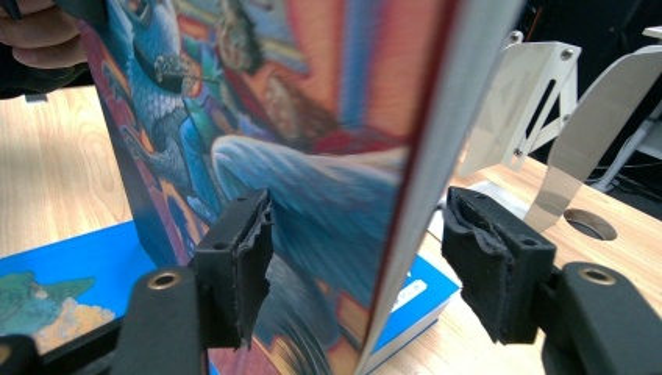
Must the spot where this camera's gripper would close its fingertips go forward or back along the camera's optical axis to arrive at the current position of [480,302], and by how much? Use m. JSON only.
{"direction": "back", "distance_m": 0.033}

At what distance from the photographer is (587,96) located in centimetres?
19.6

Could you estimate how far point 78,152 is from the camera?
0.351 m

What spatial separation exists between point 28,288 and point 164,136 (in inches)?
5.50

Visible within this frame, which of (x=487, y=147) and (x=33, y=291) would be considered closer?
(x=33, y=291)

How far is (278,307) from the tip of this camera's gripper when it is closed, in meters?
0.052

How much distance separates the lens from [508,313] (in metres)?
0.071

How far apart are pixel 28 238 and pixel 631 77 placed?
1.455 feet

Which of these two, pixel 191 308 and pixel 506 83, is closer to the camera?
pixel 191 308

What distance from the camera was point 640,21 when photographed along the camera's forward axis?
4.051ft

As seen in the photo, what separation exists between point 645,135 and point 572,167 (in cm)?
172.7

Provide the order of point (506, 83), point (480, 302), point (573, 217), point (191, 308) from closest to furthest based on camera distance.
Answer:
point (191, 308), point (480, 302), point (506, 83), point (573, 217)

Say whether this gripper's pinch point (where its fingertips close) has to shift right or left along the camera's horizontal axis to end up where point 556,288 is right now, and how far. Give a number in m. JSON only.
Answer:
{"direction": "right", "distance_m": 0.035}

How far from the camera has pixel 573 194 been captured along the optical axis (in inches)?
12.63

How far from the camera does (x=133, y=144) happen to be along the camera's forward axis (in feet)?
0.557

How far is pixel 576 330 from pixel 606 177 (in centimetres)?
203.3

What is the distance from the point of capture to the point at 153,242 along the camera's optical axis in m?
0.203

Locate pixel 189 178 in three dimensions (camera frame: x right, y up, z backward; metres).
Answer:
(-0.054, 0.003, -0.130)

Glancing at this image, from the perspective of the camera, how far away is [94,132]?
1.270ft

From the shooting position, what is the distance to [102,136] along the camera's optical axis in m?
0.381

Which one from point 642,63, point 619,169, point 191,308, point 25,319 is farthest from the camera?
point 619,169

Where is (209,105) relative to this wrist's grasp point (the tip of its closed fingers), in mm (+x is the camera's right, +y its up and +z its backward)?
(-42, 29, 18)

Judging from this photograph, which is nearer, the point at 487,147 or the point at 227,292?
the point at 227,292

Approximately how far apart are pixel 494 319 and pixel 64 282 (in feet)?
0.738

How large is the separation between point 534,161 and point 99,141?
1.752ft

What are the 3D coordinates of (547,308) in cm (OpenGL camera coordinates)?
(4.2, -2.3, -6.5)

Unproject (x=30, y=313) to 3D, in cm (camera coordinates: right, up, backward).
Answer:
(-15.7, -6.6, -17.6)
